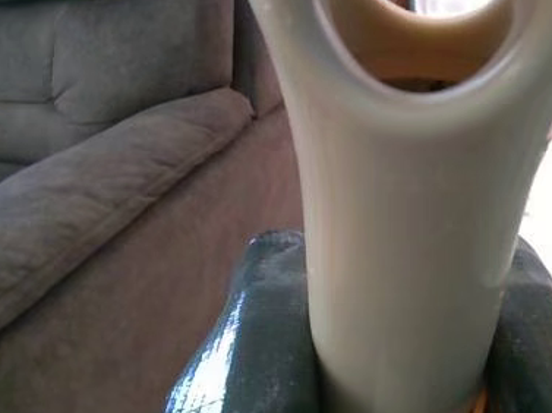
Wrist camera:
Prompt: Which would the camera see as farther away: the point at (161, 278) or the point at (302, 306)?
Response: point at (161, 278)

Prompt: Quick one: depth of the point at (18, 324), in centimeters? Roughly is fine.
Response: 71

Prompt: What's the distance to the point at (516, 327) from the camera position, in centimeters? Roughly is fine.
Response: 6

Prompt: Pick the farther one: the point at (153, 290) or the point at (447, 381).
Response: point at (153, 290)

